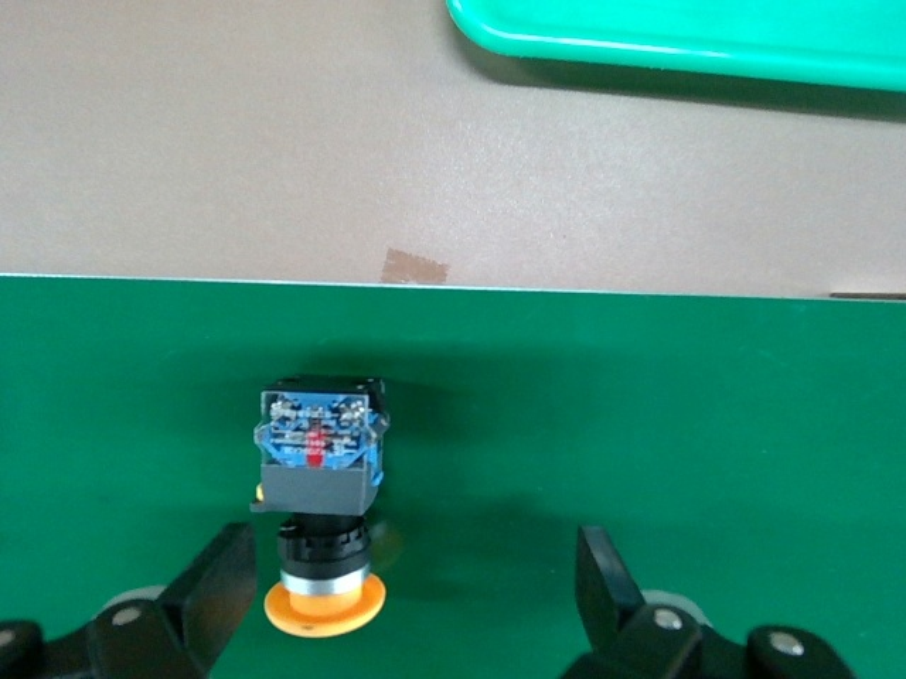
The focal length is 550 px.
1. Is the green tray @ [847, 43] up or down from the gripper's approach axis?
up
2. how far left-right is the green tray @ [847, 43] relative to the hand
right: 17.8 centimeters
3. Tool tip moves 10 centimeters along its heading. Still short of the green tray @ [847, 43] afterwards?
nope
